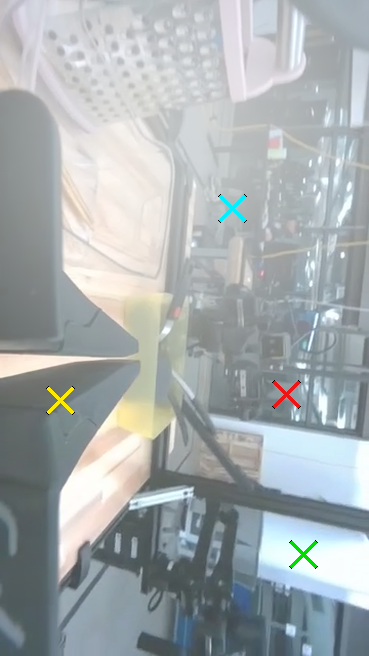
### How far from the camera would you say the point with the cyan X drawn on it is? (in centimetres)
Approx. 385 cm.

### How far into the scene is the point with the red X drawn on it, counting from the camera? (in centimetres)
Approx. 416 cm.

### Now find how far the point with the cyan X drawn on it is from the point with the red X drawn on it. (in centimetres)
Approx. 235 cm.

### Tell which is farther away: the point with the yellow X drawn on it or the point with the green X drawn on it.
The point with the green X drawn on it.

